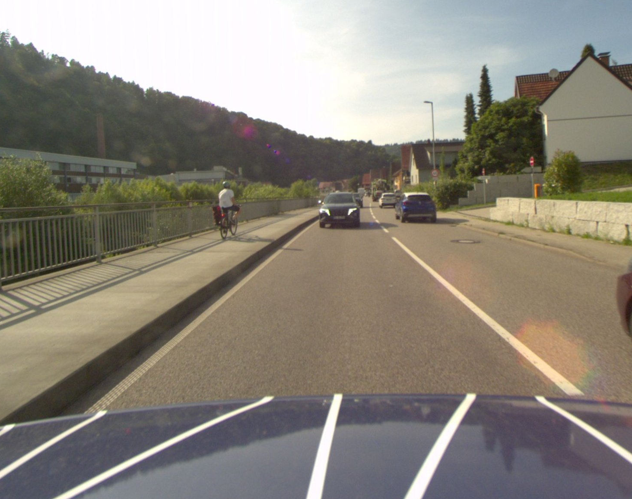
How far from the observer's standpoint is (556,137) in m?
25.8

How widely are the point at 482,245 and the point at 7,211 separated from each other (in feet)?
131

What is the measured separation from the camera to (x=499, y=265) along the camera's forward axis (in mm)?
8988

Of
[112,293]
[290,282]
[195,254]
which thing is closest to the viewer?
[112,293]

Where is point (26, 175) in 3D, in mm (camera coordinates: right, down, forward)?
(-25502, -6688, 35816)

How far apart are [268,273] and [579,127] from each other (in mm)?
26848

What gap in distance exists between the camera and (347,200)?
2032 centimetres

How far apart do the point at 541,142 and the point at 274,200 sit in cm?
1980

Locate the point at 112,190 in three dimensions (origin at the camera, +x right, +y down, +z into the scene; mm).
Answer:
(-27844, -8373, 55136)

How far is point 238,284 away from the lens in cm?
772

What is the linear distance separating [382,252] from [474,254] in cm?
251

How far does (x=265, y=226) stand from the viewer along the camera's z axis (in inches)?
716

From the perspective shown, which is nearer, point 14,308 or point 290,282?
point 14,308

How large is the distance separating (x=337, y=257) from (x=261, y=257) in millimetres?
2008

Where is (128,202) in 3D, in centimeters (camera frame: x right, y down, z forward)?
(-2492, -645, 5360)

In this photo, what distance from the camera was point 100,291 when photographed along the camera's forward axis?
6703mm

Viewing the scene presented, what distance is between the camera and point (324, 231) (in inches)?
700

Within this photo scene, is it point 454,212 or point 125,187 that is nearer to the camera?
point 454,212

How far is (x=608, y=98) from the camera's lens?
80.5 feet

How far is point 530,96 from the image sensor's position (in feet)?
102

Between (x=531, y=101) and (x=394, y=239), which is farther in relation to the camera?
(x=531, y=101)

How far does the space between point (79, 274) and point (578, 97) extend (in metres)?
30.3

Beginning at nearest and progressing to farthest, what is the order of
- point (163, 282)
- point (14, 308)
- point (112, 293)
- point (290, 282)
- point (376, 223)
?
1. point (14, 308)
2. point (112, 293)
3. point (163, 282)
4. point (290, 282)
5. point (376, 223)
